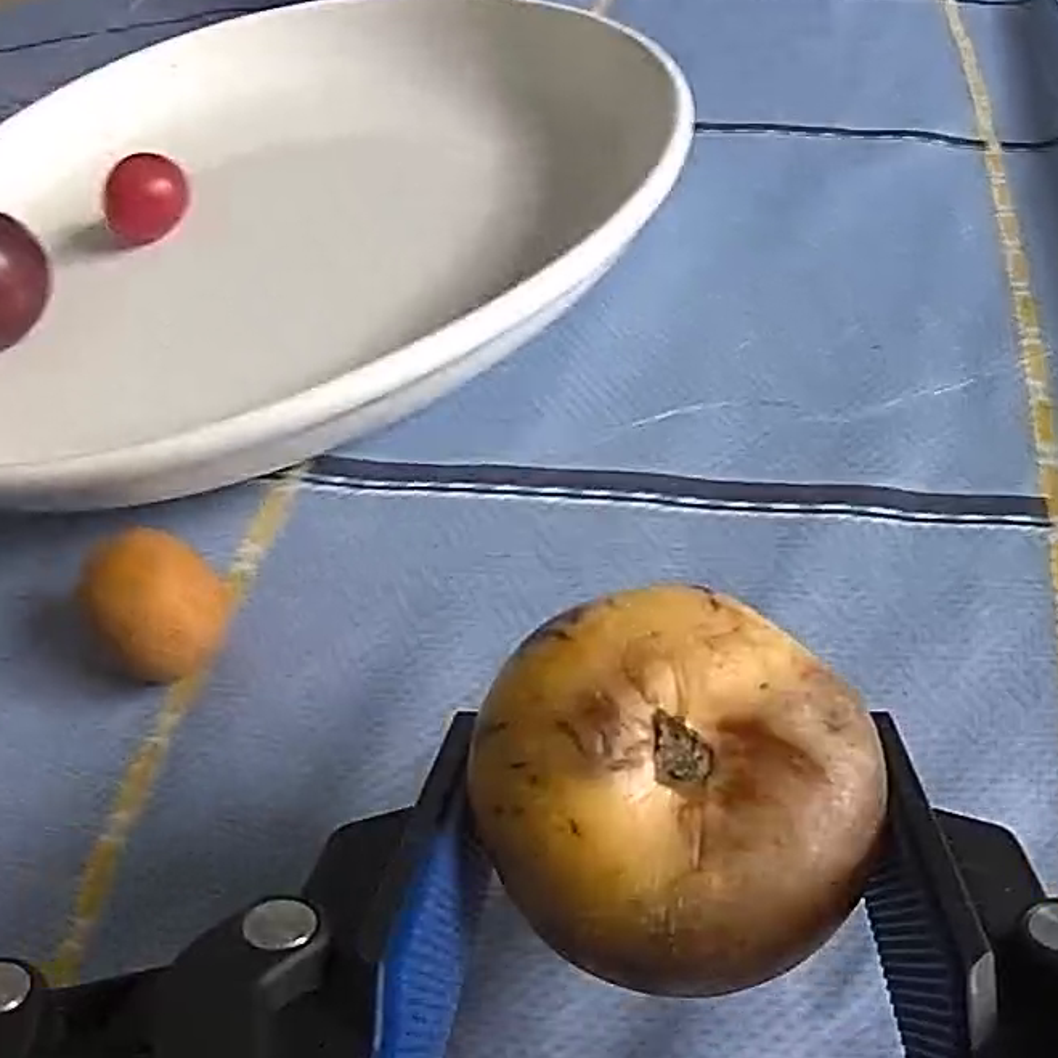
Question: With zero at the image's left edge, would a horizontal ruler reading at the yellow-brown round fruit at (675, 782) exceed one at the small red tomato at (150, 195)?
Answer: yes

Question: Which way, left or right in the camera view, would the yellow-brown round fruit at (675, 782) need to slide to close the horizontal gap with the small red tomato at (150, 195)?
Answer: left

